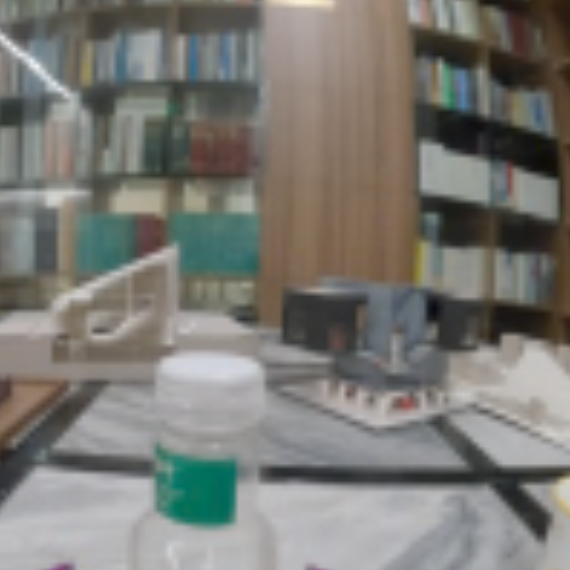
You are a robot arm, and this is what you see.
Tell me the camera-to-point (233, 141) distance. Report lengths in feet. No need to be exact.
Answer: 8 feet
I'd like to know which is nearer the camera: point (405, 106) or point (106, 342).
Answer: point (106, 342)
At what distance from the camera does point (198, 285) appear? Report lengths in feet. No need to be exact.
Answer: 8 feet
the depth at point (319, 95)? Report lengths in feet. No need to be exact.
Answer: 8 feet
